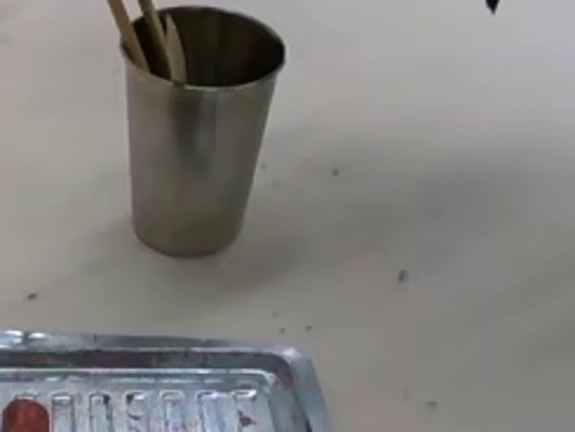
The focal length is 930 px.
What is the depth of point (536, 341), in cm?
35.1
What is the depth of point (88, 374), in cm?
31.7
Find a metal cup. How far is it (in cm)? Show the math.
Location: (193, 132)
Edge pixels: (155, 249), (216, 10)
Apparent size = √((216 − 155)² + (249 − 10)²) = 247 px
True size ≈ 9.5 cm
Distance = focal length × true size ÷ apparent size = 930 × 9.5 ÷ 247 = 35.8 cm
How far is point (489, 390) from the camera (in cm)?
33.0
